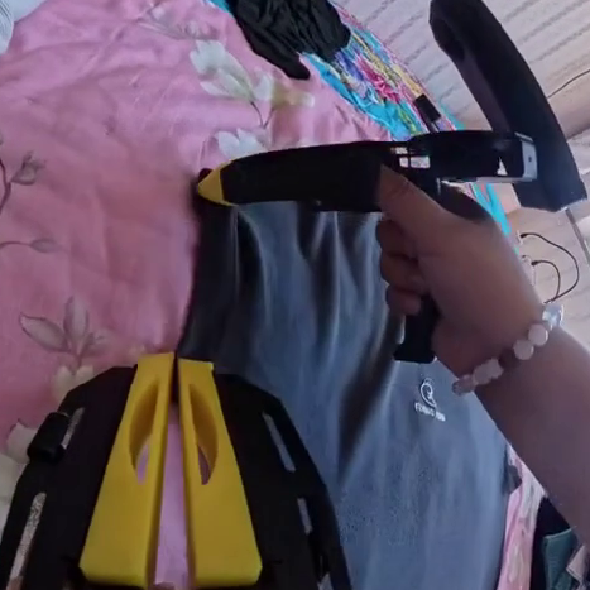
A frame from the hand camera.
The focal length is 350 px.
what depth is the spot at x=369, y=355 at
I need it in millimetres. Answer: 309mm
With the spot at x=104, y=152 as zero, what's the depth of the spot at x=286, y=221, in millimetres? Answer: 101mm
Which is at a greater distance from the camera, the spot at x=321, y=364 or the spot at x=68, y=466? Answer: The spot at x=321, y=364
If I drew a straight line from the spot at x=68, y=466 to the spot at x=369, y=355, how long would it be, in millimetres? Answer: 274mm
Please tell me the depth of the spot at x=84, y=43 as seen from the camera. I need it in millimetres. Answer: 226mm
Looking at this photo, what's the depth of the spot at x=401, y=503, in millimetres? Answer: 269mm
